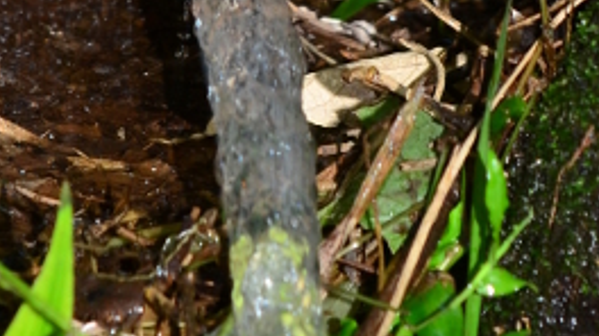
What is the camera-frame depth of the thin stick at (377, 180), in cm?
93.7
